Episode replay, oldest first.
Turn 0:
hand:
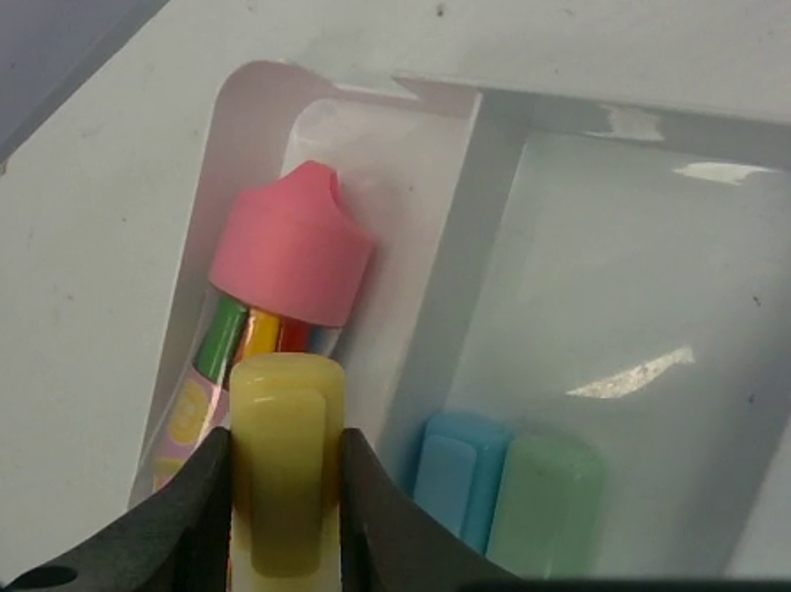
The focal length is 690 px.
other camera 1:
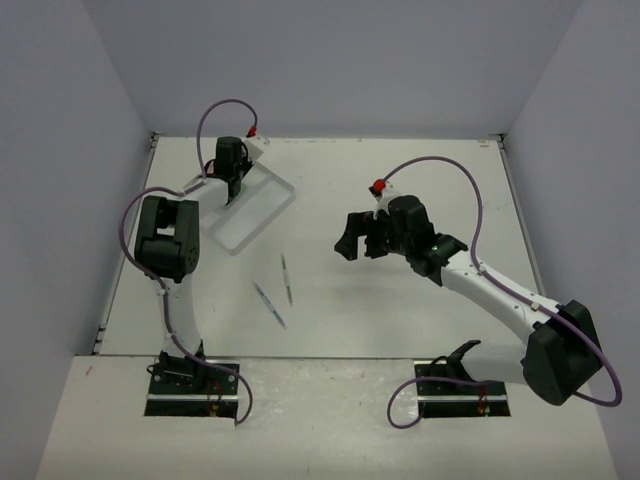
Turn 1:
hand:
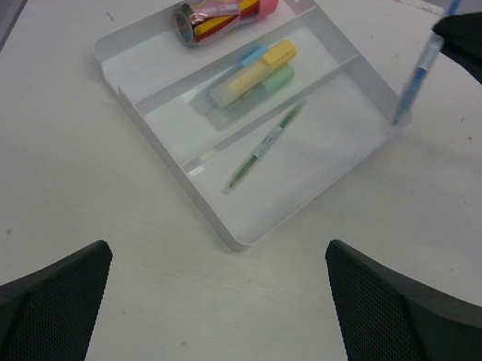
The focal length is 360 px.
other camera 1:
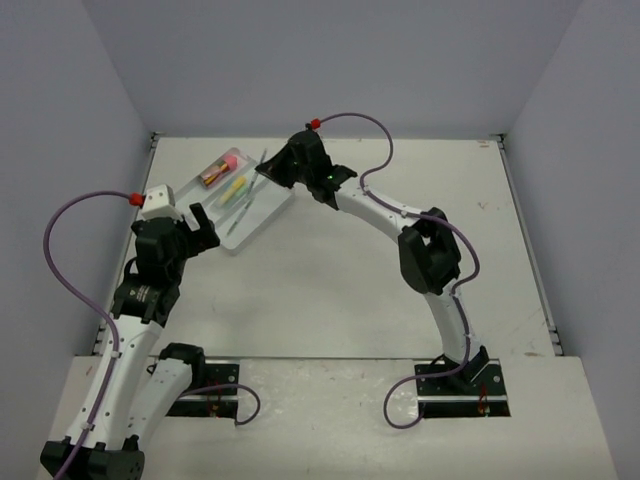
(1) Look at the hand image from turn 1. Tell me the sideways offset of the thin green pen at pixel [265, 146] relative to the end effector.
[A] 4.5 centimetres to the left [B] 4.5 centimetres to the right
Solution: [B]
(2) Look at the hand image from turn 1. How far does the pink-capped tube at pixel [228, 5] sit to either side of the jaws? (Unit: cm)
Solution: 0.5 centimetres to the right
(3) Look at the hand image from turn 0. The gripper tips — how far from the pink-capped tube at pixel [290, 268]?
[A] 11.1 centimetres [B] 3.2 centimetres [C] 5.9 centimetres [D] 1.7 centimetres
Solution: [C]
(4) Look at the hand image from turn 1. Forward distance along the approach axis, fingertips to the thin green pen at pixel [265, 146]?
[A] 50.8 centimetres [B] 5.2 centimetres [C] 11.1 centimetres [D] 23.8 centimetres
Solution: [D]
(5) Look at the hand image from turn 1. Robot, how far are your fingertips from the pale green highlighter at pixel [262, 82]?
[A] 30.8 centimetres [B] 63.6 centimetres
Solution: [A]
